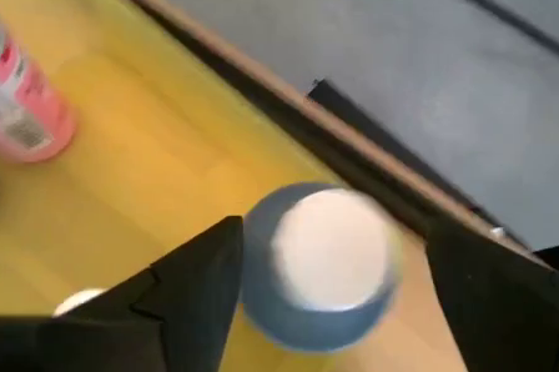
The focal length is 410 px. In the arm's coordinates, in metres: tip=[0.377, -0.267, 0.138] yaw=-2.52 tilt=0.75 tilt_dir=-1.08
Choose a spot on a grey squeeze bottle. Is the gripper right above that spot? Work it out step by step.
Grey squeeze bottle: at (322, 261)
Where the gripper would land: (340, 234)
Error right in the picture ≈ -0.006 m
Error up in the picture ≈ -0.008 m
Picture right, in the arm's axes = (cos(yaw), sin(yaw)) = (cos(-2.52), sin(-2.52)) = (-0.813, -0.582)
Picture up, in the arm's axes = (-sin(yaw), cos(yaw)) = (0.582, -0.813)
Move = error right · picture right + error up · picture up = -0.006 · (-0.813, -0.582) + (-0.008) · (0.582, -0.813) = (0.000, 0.010) m
Goal = tip + move = (0.377, -0.267) + (0.000, 0.010) = (0.377, -0.257) m
Distance to move = √(0.000² + 0.010²) = 0.010 m
Lined up (within 0.02 m)? 0.010 < 0.02, so yes
